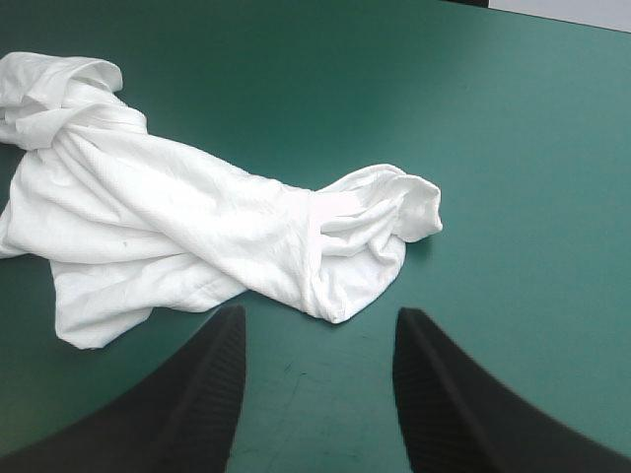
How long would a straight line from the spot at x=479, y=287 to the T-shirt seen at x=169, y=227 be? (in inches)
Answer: 11.2
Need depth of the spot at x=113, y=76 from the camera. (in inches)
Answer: 20.9
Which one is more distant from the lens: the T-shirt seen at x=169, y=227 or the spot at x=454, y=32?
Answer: spot at x=454, y=32
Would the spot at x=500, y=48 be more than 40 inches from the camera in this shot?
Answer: no
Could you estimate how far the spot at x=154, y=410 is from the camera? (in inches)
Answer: 2.9
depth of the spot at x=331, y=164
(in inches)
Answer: 19.4
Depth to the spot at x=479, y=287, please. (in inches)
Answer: 16.6
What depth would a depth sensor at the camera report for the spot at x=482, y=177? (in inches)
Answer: 18.9
